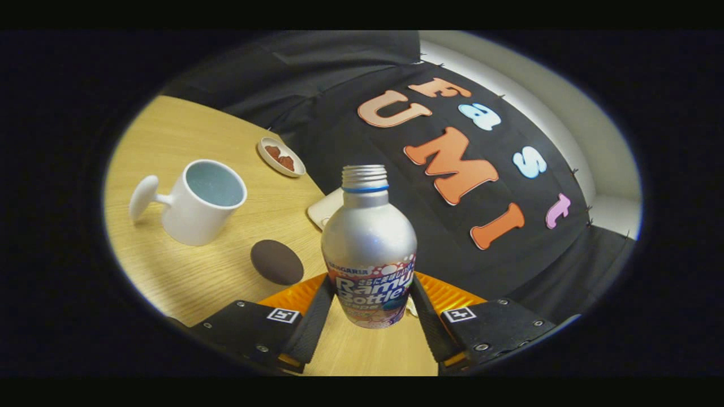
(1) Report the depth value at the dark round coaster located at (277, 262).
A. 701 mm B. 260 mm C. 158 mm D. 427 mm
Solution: B
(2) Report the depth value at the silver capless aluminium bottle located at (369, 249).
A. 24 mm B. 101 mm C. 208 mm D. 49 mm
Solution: B
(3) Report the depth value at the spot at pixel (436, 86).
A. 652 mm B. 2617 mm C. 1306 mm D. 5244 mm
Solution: A
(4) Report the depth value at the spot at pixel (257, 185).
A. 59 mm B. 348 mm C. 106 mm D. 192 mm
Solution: B
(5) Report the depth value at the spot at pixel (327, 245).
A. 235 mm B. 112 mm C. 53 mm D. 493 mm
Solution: B
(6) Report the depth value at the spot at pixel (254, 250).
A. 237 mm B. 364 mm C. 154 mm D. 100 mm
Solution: A
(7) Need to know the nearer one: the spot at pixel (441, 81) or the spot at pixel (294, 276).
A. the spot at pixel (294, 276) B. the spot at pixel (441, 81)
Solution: A
